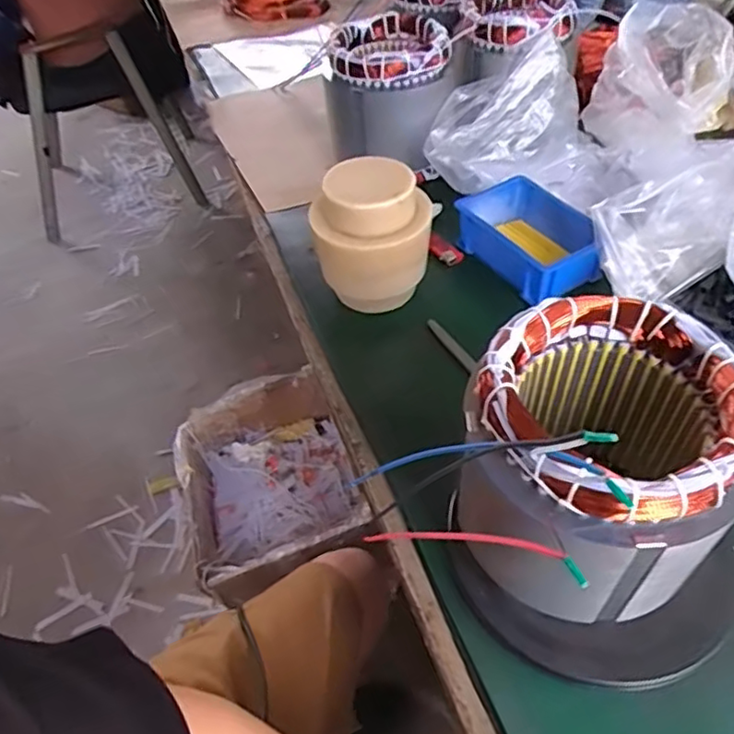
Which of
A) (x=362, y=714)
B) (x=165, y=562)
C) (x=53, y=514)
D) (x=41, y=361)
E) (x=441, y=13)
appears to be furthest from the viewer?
(x=41, y=361)

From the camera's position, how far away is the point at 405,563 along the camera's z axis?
448mm

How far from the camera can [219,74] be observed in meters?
1.07

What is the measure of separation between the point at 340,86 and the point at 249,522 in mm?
802

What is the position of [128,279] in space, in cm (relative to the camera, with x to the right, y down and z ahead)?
(-78.8, -28.8, 204.6)

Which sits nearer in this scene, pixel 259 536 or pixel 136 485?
pixel 259 536

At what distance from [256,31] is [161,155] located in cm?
141.6

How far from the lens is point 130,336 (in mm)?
1792

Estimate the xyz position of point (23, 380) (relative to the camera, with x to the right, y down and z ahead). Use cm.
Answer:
(-97.7, 3.9, 176.7)

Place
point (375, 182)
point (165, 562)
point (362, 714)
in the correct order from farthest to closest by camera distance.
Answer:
point (165, 562), point (362, 714), point (375, 182)

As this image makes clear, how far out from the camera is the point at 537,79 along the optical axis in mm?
651

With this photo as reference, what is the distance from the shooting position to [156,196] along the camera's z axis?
2298 millimetres

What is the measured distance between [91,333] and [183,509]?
74.1 centimetres

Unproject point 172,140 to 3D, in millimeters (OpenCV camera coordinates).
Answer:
(-792, -925, 2525)

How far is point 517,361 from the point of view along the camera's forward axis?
13.92 inches

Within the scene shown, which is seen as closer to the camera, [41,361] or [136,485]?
[136,485]

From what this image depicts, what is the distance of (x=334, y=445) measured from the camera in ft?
4.18

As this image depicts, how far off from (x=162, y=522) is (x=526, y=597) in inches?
45.72

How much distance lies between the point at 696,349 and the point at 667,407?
0.130ft

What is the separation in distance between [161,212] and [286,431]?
124.9cm

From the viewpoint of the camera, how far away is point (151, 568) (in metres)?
1.31

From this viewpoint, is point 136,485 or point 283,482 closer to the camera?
point 283,482

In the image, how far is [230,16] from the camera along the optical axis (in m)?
1.23
